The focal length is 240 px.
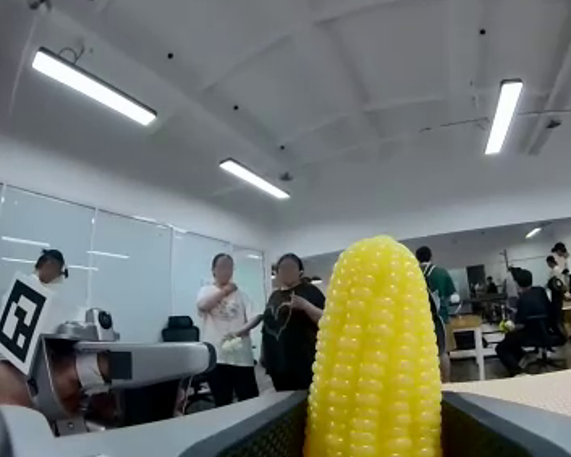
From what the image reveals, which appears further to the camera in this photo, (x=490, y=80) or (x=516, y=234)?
(x=516, y=234)

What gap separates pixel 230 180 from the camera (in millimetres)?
4536

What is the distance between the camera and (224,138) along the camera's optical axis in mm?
3651

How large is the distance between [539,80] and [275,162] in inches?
152.47

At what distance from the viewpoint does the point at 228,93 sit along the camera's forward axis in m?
3.015

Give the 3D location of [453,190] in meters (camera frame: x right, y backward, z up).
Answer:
(2.637, -3.330, 0.718)

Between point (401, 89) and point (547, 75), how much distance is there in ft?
5.944

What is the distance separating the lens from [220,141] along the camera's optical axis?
3.708m

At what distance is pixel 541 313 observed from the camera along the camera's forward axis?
147.6cm

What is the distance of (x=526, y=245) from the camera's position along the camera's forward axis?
388.0 cm

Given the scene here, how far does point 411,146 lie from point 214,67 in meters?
2.997

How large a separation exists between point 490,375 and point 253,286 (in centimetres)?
405.6

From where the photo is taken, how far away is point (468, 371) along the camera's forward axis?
84.23 inches

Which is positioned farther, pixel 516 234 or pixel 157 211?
pixel 516 234

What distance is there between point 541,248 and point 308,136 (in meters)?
5.695

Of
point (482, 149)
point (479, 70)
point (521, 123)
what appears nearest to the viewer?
point (479, 70)

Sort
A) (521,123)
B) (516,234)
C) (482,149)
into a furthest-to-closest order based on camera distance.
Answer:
1. (516,234)
2. (482,149)
3. (521,123)

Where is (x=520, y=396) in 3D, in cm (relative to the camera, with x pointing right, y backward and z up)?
(69.0, -40.7, -52.1)

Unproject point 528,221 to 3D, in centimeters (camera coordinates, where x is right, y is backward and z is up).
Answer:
(354.1, -249.2, 26.4)

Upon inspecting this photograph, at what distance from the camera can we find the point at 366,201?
165.98 inches

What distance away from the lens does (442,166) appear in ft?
11.560

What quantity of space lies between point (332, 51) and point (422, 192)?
2.552 m

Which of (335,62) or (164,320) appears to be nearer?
(335,62)
